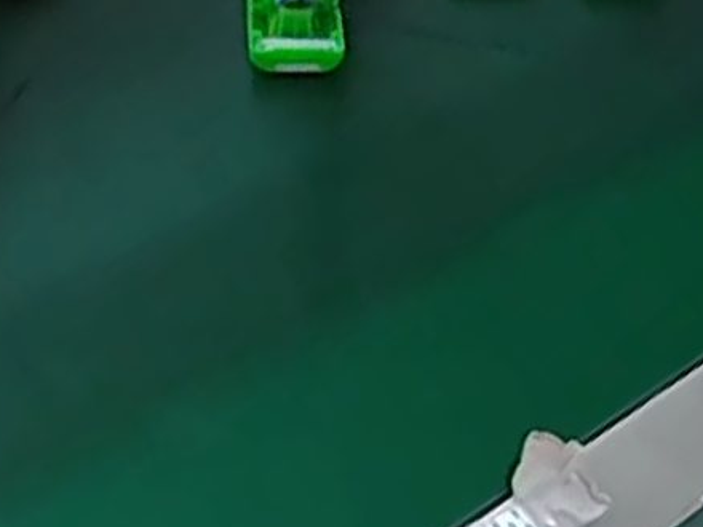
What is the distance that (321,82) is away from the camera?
1.865ft

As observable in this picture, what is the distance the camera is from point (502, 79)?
1.942ft

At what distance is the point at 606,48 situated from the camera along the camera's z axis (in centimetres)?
62.0

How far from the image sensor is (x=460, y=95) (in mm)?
592

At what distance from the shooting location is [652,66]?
2.021ft

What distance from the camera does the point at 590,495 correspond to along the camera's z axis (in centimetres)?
41.0

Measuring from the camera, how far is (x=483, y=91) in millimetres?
592

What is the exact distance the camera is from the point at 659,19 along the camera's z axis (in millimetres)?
638

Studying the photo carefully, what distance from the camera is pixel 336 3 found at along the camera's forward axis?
56.6 cm

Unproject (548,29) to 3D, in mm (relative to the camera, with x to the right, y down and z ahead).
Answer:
(100, -118, 612)
